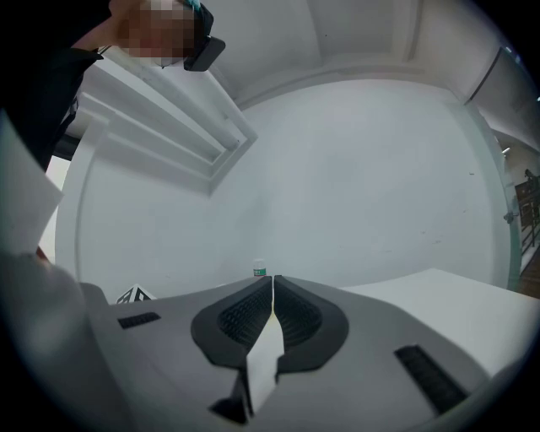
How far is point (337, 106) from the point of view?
718 millimetres

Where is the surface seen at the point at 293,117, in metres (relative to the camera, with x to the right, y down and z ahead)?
(0.167, -0.757, 0.844)

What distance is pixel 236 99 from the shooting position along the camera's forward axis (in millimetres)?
1306

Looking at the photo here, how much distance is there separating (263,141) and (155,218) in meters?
0.938

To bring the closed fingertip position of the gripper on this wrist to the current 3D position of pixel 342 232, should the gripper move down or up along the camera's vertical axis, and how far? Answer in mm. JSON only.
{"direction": "down", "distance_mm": 40}

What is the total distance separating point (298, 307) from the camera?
74 millimetres

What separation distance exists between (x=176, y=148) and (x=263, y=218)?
2.931ft

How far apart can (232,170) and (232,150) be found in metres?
0.212

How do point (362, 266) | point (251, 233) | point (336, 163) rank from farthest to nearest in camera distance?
point (251, 233) > point (336, 163) > point (362, 266)

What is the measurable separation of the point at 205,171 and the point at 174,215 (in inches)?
20.01

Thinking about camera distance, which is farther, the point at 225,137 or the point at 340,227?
the point at 225,137

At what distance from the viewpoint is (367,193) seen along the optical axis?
610mm

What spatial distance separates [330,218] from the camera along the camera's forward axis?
2.223 ft

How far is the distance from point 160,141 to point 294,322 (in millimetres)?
1193

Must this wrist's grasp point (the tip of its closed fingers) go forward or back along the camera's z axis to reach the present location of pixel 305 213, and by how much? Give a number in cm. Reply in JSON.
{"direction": "forward", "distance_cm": 63.0}

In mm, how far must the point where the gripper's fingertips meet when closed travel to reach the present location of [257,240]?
741

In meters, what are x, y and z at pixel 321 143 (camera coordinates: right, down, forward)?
(0.323, -0.473, 0.741)

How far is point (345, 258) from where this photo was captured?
0.621 metres

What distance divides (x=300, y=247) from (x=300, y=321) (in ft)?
2.231

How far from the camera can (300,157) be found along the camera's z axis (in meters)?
0.785

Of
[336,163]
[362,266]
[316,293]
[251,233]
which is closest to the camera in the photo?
[316,293]

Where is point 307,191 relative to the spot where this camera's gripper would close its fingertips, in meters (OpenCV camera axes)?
(0.223, -0.199, 0.639)

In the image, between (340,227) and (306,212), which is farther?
(306,212)

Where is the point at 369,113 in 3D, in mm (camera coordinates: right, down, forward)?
(690, -716, 620)

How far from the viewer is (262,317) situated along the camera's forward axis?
91 mm

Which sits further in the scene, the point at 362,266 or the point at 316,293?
the point at 362,266

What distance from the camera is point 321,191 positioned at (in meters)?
0.712
